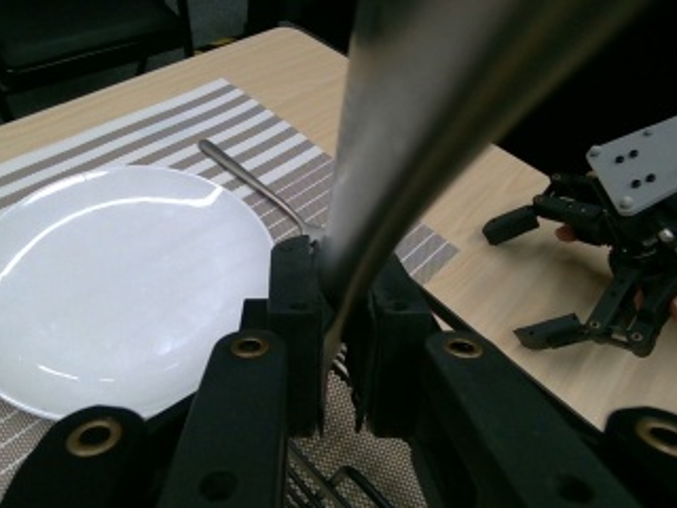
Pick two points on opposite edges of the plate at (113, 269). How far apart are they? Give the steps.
True size: about 19.3 cm
Opposite edges: (18, 405), (189, 177)
Size in pixels = sqrt((189 - 18)^2 + (405 - 177)^2) = 285 px
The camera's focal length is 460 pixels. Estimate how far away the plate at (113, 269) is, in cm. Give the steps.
Distance from the camera = focal length * true size / size in pixels = 460 * 19.3 / 285 = 31.2 cm
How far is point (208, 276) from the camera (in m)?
0.32
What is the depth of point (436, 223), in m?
0.39
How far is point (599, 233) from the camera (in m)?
0.31
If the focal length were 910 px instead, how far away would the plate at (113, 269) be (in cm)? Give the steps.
Distance from the camera = focal length * true size / size in pixels = 910 * 19.3 / 285 = 61.6 cm
